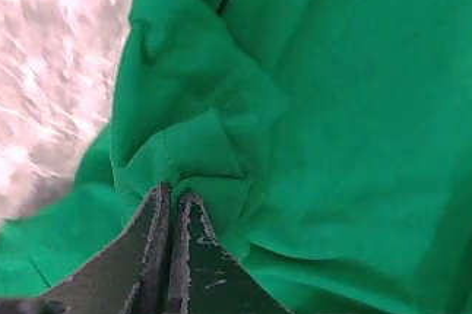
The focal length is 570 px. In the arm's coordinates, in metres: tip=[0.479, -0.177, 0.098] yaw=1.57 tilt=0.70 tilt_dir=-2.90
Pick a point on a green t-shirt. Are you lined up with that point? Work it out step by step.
Green t-shirt: pixel (393, 32)
Going straight down, the gripper lands at: (196, 182)
Offset right in the picture ≈ 0.059 m
Offset up in the picture ≈ 0.044 m
Picture right, in the arm's axes = (cos(yaw), sin(yaw)) = (cos(1.57), sin(1.57)) = (0.001, 1.000)
Picture up, in the arm's axes = (-sin(yaw), cos(yaw)) = (-1.000, 0.001)
Move = offset right × picture right + offset up × picture up = 0.059 × (0.001, 1.000) + 0.044 × (-1.000, 0.001) = (-0.044, 0.059) m
Target = tip + move = (0.479, -0.177) + (-0.044, 0.059) = (0.435, -0.118) m
Distance to move = √((-0.044)² + 0.059²) = 0.074 m
Lined up (within 0.02 m)? 0.074 ≥ 0.02, so no
